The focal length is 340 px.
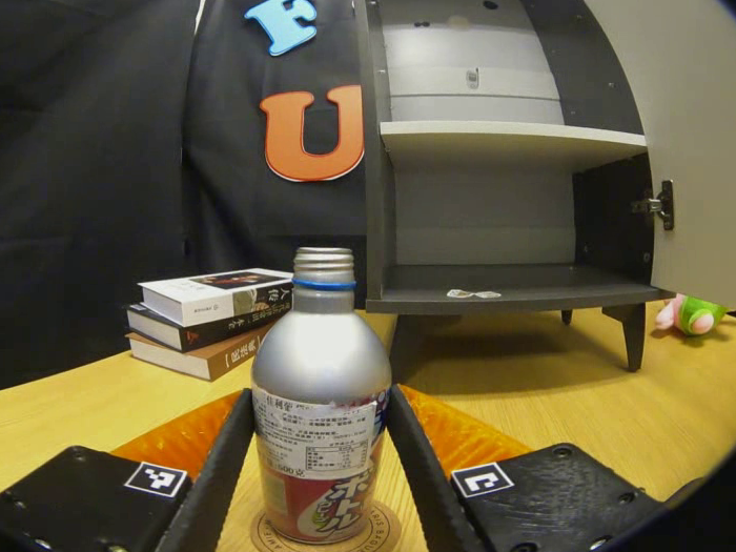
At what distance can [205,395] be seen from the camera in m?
0.36

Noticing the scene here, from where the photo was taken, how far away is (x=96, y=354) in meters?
0.61

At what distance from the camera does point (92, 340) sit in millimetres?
602

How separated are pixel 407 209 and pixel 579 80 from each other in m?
0.41

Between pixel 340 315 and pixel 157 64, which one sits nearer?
pixel 340 315

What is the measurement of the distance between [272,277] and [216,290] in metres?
0.12

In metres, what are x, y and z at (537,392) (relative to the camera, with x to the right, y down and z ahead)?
(0.216, 0.170, 0.366)

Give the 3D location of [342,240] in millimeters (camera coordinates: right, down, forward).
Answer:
(-58, -92, 756)

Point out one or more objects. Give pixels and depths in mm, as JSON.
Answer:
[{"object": "dark cabinet", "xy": [502, 126], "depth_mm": 287}, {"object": "silver bottle", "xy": [321, 368], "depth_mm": 114}]

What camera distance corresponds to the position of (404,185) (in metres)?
0.56

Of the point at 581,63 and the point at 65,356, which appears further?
the point at 65,356

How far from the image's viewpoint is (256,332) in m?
0.51

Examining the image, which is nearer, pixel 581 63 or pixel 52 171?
pixel 581 63

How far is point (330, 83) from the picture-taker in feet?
2.38

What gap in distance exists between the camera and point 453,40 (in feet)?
1.64

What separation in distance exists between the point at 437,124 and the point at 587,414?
0.39 m

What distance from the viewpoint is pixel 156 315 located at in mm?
420

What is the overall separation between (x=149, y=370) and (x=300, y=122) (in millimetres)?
705
